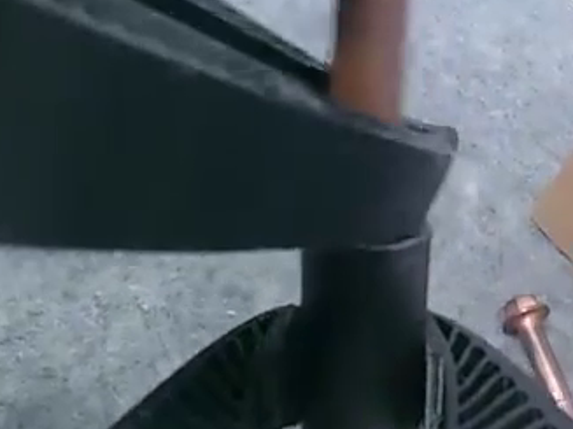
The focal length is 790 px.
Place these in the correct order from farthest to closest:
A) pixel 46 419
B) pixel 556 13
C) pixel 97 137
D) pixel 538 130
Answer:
pixel 556 13 → pixel 538 130 → pixel 46 419 → pixel 97 137

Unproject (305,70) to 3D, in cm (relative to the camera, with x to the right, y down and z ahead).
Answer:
(0.2, -1.9, 10.4)

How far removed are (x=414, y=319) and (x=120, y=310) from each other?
0.584 ft

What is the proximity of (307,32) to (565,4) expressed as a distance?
8.45 inches

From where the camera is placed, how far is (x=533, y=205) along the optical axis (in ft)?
1.163

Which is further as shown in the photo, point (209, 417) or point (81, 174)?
point (209, 417)

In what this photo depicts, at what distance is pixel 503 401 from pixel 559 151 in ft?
1.068

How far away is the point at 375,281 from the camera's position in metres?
0.118

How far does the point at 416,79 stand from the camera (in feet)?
1.351

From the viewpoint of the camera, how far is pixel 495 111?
412 millimetres

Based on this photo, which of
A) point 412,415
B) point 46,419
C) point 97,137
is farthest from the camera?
point 46,419

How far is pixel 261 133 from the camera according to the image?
90 mm

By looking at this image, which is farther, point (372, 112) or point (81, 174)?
point (372, 112)

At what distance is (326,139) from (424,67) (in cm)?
34.0

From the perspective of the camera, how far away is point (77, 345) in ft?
0.890

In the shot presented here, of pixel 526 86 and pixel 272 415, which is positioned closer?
pixel 272 415

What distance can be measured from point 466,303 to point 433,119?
0.110 m

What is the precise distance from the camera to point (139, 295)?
11.36 inches

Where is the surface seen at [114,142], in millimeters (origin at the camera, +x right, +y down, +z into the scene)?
(-16, -7, 79)

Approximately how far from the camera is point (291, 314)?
0.129m

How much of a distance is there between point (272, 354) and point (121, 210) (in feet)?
0.151

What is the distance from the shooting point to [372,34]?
3.96 inches

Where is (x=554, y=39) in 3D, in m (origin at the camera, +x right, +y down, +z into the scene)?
(0.168, -0.110, 0.482)
